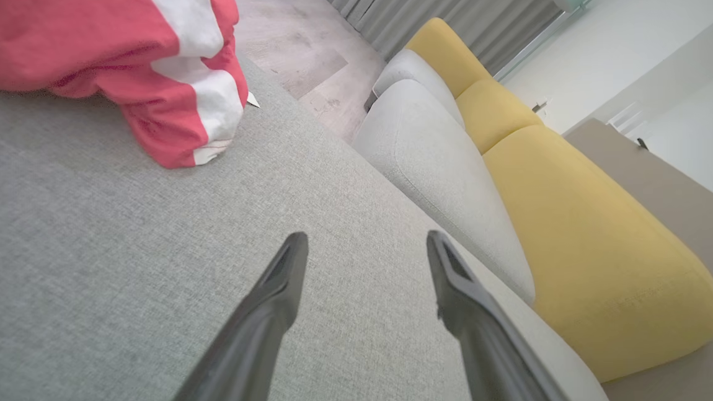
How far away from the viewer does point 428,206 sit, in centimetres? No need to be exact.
~64 cm
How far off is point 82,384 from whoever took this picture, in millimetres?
~112 mm
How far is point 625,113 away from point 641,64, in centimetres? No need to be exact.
~32 cm
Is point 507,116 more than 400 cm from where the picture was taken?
no
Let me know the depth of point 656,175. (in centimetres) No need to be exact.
~113 cm
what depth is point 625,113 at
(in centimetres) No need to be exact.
~154 cm
